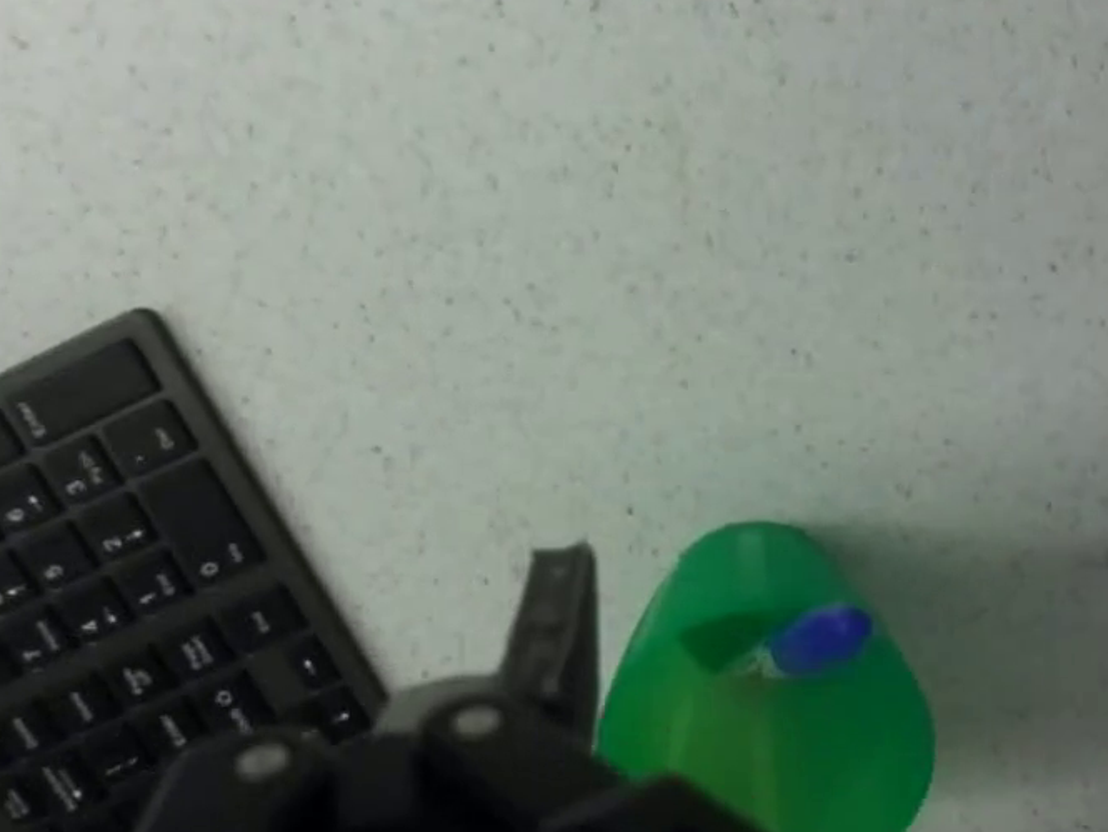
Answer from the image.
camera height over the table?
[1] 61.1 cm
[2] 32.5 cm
2
